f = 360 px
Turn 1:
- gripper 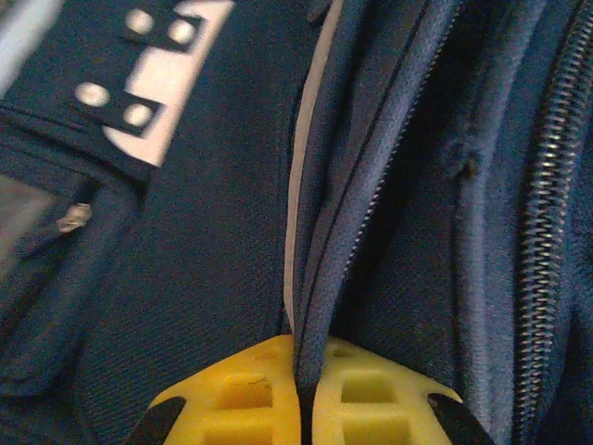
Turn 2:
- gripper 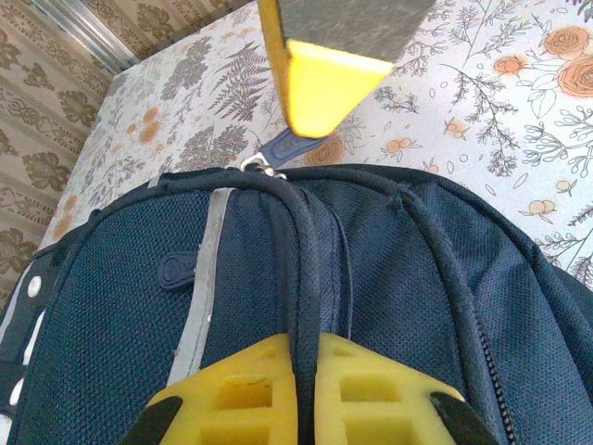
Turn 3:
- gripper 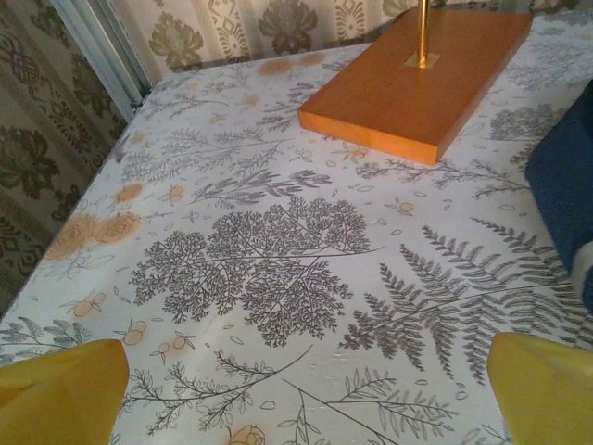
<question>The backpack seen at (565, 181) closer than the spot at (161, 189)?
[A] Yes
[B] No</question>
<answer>A</answer>
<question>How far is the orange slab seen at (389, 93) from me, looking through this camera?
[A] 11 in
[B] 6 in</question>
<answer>A</answer>
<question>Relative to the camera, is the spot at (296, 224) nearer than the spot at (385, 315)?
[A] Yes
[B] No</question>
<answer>B</answer>
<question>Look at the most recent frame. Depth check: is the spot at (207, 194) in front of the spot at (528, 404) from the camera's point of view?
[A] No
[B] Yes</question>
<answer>A</answer>
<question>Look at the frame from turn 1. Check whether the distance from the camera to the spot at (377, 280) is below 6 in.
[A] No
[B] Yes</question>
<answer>B</answer>
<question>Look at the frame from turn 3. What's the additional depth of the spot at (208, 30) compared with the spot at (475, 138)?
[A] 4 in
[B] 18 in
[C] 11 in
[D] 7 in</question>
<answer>D</answer>
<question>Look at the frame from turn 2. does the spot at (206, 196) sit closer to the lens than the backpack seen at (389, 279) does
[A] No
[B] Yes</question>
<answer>A</answer>
